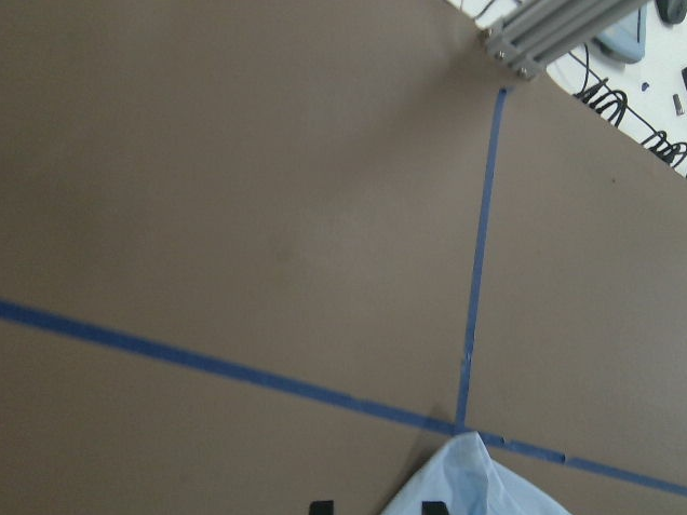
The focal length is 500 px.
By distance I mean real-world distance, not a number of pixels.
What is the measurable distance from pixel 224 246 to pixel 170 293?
0.046 m

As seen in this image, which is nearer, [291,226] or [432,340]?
[291,226]

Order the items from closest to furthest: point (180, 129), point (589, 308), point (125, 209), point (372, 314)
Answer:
point (125, 209) → point (180, 129) → point (372, 314) → point (589, 308)

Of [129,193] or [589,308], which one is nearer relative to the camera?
[129,193]

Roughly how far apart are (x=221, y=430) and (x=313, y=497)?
0.076 metres

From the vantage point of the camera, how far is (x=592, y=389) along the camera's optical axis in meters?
0.476

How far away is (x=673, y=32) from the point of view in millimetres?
993

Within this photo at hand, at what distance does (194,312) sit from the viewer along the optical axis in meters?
0.310

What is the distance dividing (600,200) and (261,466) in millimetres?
455

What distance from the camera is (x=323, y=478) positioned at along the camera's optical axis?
0.327 metres

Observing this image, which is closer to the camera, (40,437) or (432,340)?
(40,437)

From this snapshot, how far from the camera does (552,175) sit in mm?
521

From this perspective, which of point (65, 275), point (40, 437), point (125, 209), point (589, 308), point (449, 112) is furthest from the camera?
point (589, 308)

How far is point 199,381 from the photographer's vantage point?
303 mm

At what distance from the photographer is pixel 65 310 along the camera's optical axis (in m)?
0.276

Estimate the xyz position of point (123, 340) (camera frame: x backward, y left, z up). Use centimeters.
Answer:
(-28.7, 12.6, -4.8)

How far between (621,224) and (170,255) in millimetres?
491

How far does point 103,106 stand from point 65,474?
213 mm

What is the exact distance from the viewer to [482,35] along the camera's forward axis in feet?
1.668

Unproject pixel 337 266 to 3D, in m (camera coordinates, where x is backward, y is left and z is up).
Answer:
(-0.368, 0.004, -0.006)

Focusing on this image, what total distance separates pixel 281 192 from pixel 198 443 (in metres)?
0.173

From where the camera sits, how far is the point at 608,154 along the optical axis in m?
0.581

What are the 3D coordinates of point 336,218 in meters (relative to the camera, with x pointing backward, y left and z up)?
(-0.377, 0.005, 0.029)
